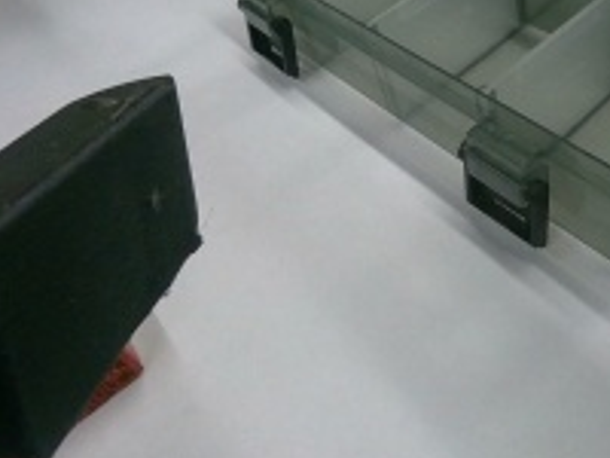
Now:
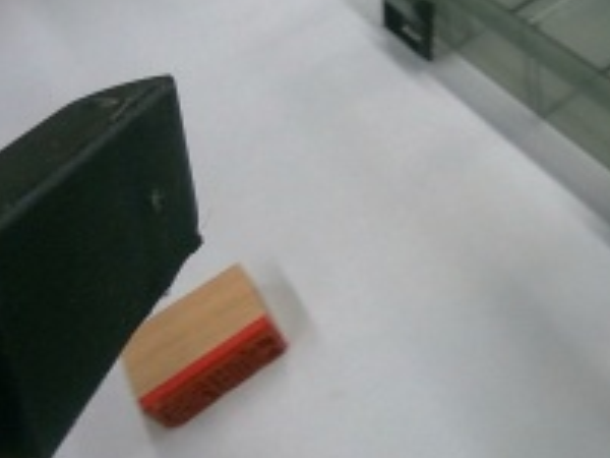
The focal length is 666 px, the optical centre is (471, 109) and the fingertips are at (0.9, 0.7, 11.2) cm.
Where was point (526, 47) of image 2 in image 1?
[369, 50]
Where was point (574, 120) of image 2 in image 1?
[433, 119]
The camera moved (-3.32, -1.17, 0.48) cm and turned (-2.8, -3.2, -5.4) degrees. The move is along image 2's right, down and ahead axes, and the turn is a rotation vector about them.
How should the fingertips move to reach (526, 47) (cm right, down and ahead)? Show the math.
In image 1: (369, 50)
Lens distortion: small
With the camera's turn undone = (369, 50) rotated by (2.8, 3.2, 5.4) degrees = (414, 10)
Disparity in x = 414 - 526 = -112 px
Pixels from centre = 414 - 471 = -57 px
Depth = (focal length × move right - pixels from centre × move ahead) / disparity = (666 × (-3.32) - (-57) × 0.48) / (-112) = (-2211.12 - (-27.36)) / (-112) = -2183.76 / (-112) = 19.5 cm
Right of the camera = (x - centre x) × depth / focal length = (526 - 471) × 19.5 / 666 = 1.6 cm
Down from the camera = (y - centre y) × depth / focal length = (47 - 109) × 19.5 / 666 = -1.8 cm
Offset = (right, down, depth) - fingertips = (1.6, -1.8, 19.5) - (0.9, 0.7, 11.2) = (0.7, -2.5, 8.3) cm
If I closed now, would that point be between the fingertips? no
